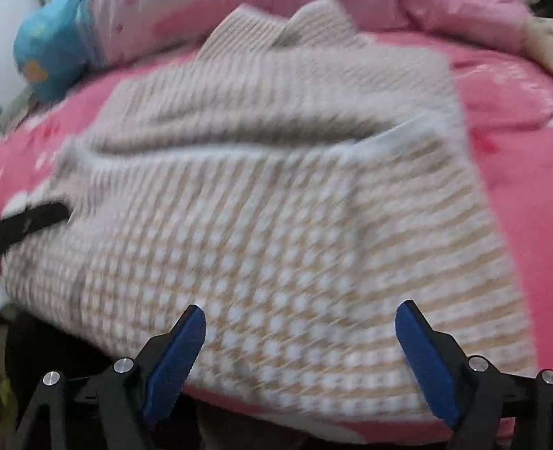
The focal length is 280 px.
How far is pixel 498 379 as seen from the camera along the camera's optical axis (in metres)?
0.052

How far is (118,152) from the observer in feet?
0.814

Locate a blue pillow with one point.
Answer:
(53, 54)

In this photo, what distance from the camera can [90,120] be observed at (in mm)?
377

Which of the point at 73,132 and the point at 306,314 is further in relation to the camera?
the point at 73,132

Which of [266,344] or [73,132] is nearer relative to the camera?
[266,344]

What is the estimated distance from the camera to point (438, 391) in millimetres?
64

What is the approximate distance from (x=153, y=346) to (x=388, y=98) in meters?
0.229

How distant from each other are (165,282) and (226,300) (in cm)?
4.6

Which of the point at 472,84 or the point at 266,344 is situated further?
the point at 472,84

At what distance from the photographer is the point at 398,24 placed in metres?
0.388

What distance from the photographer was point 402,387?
11.7 cm

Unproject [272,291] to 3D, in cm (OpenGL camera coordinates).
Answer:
(-0.2, -3.8, -15.9)

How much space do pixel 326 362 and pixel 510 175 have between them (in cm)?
21.0

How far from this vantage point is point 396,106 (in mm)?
195

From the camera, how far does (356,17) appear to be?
40.0 centimetres

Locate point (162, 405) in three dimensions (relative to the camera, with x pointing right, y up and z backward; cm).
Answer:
(-3.4, -5.2, -6.6)

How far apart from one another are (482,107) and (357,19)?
31.2 centimetres
